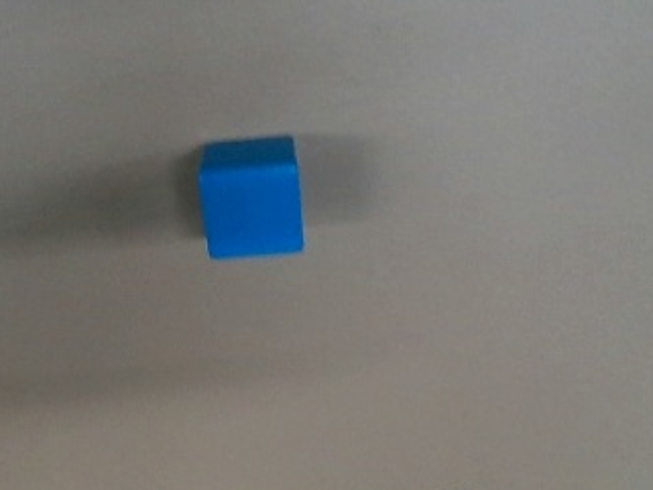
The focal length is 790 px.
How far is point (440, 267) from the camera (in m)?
0.461
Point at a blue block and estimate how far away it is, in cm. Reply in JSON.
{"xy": [249, 184], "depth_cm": 39.3}
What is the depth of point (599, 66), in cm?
41.3
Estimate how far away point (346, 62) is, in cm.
41.4
